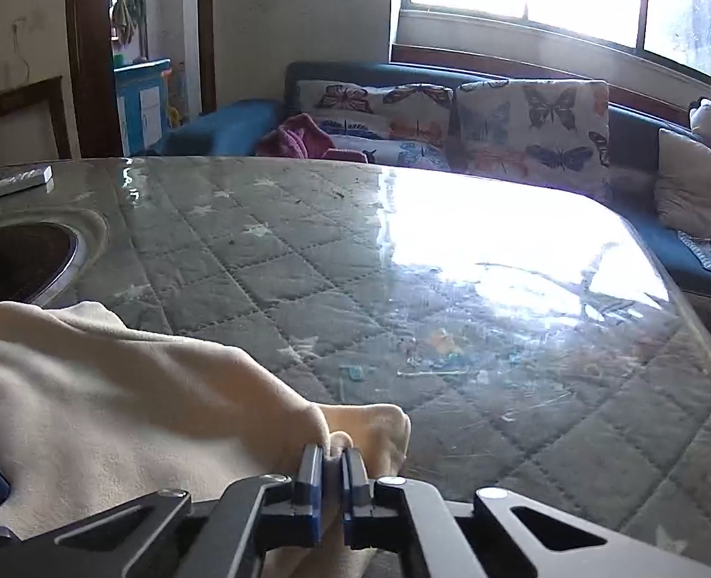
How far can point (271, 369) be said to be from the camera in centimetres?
22.3

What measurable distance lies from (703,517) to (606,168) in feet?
5.691

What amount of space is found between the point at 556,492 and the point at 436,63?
85.65 inches

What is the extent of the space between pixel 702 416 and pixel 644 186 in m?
1.803

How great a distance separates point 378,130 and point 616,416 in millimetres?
1561

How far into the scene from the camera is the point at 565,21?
2.119 meters

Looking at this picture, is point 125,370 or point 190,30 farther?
point 190,30

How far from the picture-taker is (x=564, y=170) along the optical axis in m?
1.569

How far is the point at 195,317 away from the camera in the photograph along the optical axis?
0.257 metres

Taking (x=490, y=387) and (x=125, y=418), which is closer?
(x=125, y=418)

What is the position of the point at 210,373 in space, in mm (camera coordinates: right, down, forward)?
(-58, 33, 177)

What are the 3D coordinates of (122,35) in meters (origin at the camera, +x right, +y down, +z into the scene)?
(-1.757, -2.062, 2.923)

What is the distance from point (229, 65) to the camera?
185.2 centimetres

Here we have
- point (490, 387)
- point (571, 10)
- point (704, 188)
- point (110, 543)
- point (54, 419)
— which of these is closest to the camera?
point (110, 543)

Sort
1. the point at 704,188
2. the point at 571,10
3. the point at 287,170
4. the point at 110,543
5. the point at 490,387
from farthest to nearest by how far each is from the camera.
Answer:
the point at 571,10 > the point at 704,188 > the point at 287,170 > the point at 490,387 > the point at 110,543

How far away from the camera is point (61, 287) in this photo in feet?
0.937

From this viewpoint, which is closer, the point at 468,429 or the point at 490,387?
the point at 468,429

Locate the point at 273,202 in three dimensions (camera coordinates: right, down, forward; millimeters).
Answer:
(-74, -80, 418)

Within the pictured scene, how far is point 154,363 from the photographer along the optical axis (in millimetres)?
181

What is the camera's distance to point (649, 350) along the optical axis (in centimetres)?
25.0

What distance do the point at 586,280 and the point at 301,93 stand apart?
1612mm

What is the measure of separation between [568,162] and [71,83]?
93.59 inches

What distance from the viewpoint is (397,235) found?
36.4 centimetres
